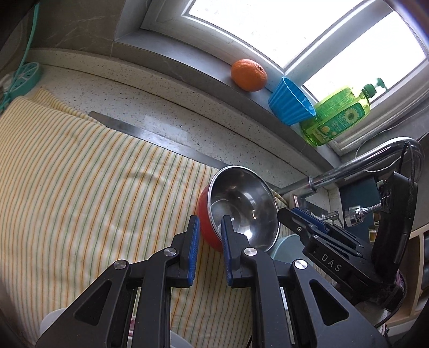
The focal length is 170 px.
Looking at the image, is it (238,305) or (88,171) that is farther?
(238,305)

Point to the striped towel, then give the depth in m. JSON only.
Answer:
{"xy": [80, 187], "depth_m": 0.144}

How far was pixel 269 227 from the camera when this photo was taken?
19.6 cm

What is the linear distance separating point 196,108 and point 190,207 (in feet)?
0.682

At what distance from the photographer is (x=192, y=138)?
11.62 inches

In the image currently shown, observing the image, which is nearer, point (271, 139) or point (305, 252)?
point (305, 252)

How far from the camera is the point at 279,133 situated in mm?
353

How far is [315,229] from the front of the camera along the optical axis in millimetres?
132

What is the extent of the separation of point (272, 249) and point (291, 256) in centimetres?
6.5

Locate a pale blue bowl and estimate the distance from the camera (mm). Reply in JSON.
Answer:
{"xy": [285, 246], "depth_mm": 193}

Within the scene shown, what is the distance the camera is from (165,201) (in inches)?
7.60

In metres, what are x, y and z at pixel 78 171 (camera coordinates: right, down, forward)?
(-0.157, -0.007, 0.149)

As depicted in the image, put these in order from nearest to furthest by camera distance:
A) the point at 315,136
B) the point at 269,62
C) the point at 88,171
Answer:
the point at 88,171
the point at 269,62
the point at 315,136

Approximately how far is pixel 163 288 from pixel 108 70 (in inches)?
14.29

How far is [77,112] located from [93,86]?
0.086m

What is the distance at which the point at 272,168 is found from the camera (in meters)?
0.379

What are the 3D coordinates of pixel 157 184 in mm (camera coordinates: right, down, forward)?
(-67, 8, 197)

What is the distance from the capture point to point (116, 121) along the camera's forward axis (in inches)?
8.95

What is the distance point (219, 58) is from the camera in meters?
0.311
